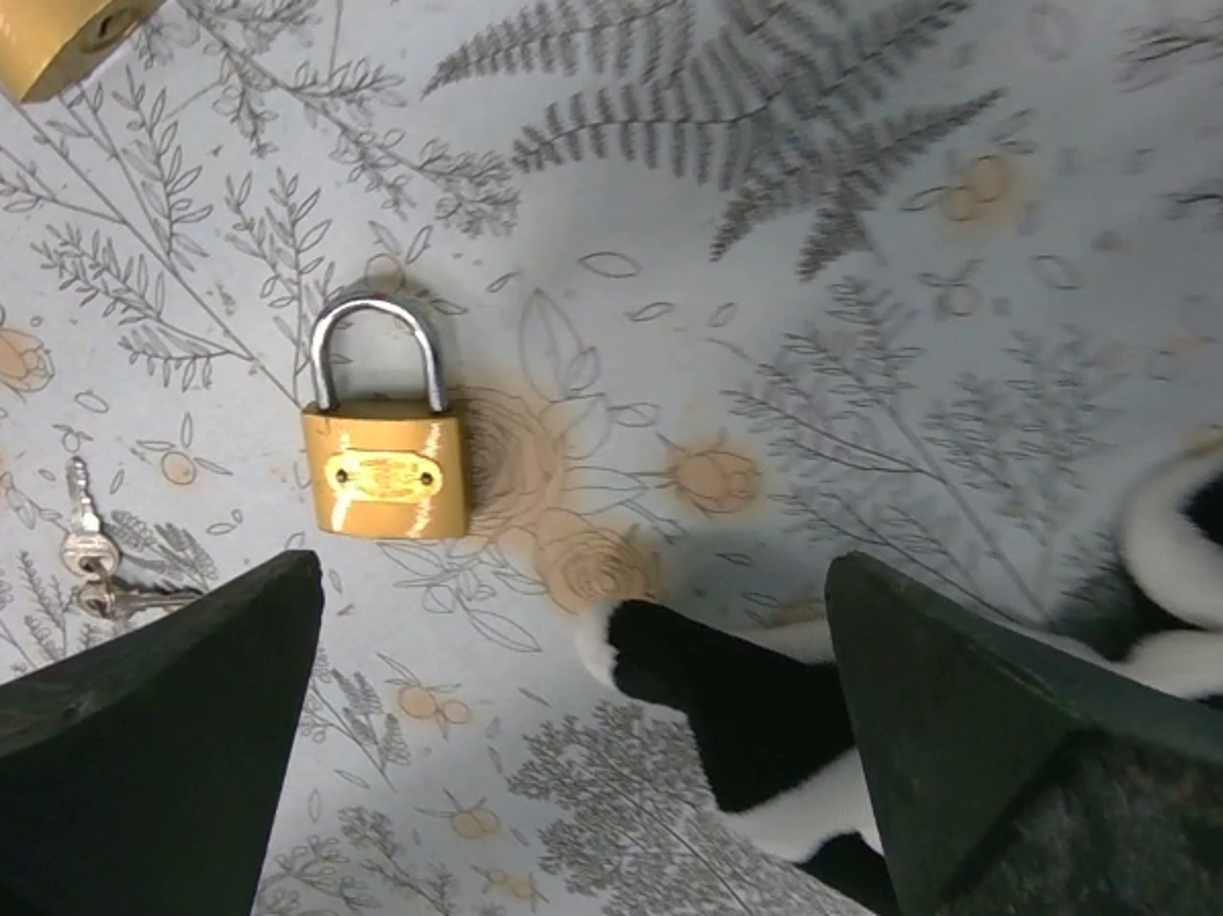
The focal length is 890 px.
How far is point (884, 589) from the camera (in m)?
0.122
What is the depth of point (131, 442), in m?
0.220
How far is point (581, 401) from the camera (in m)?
0.202
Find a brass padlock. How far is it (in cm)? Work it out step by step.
Position in the image: (381, 440)
Endpoints: (371, 293), (392, 536)
Apparent span = √((392 − 371)² + (536 − 293)²) = 244 px
Physical span ≈ 5.6 cm
Depth = focal length × physical span / apparent span = 890 × 5.6 / 244 = 20.4 cm
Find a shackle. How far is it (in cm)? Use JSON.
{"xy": [356, 301], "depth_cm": 19.4}
